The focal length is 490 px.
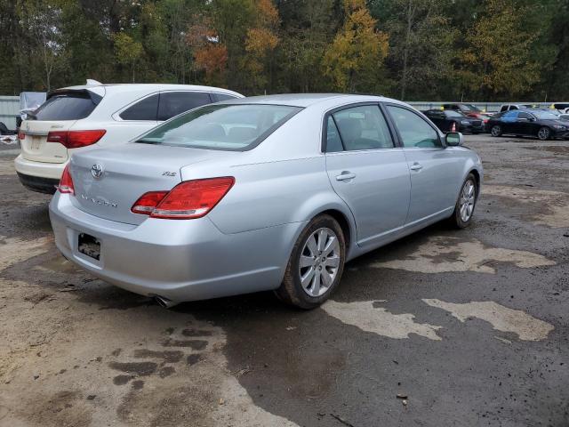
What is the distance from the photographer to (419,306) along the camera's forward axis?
3738mm

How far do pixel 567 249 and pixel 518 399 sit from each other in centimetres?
324

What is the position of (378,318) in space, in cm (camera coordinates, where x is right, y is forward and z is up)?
(67, 354, -75)

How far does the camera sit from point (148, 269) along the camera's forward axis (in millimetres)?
2893

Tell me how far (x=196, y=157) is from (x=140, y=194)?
420mm

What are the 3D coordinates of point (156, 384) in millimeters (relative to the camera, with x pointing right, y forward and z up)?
(-699, 2678, -931)

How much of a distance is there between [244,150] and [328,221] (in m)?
0.84

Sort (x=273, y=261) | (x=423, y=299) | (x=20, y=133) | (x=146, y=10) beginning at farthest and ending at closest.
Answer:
1. (x=146, y=10)
2. (x=20, y=133)
3. (x=423, y=299)
4. (x=273, y=261)

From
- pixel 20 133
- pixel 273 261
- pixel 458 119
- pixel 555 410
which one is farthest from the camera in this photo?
pixel 458 119

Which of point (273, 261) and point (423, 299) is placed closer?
point (273, 261)

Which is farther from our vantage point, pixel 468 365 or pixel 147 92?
pixel 147 92

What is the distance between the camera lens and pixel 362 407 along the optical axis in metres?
2.50

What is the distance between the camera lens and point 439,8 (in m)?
47.5

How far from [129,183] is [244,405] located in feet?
4.86

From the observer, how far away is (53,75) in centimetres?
3753

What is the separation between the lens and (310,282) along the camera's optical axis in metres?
3.60

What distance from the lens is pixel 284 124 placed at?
3520 millimetres

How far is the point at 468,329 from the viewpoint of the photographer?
3371 mm

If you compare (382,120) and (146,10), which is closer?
(382,120)

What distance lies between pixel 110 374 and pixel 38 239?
3111 mm

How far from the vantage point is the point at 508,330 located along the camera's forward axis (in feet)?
11.1

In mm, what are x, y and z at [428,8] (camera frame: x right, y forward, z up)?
(12769, 43500, 18113)

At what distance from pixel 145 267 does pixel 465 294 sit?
2.55 metres
